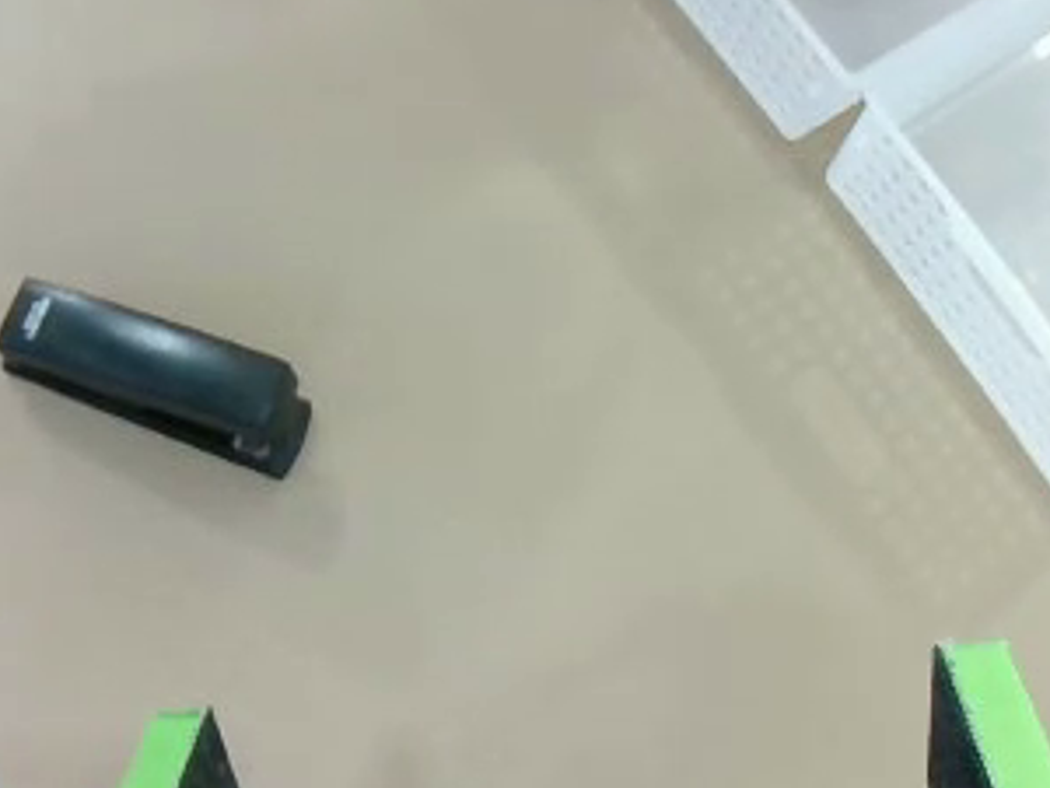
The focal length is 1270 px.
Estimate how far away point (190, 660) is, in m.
0.455
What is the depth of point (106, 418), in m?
0.479
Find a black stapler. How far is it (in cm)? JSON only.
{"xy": [218, 397], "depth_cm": 43.3}
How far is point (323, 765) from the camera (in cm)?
45.1
